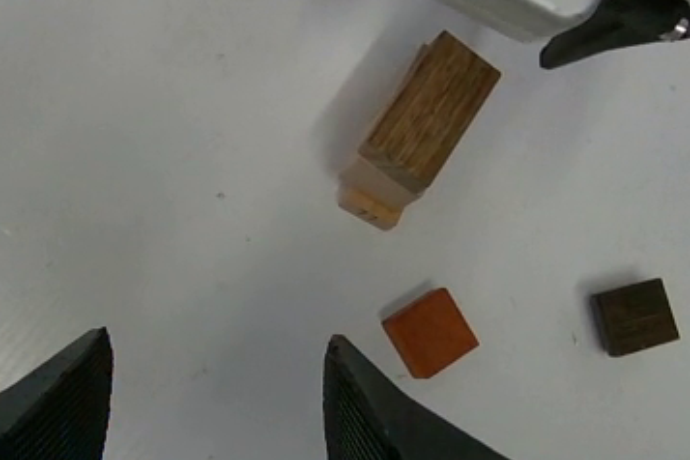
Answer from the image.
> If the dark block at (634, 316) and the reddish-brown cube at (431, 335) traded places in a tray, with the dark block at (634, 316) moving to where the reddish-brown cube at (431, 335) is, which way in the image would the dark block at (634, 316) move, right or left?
Left
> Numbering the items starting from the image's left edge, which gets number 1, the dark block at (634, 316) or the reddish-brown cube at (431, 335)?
The reddish-brown cube
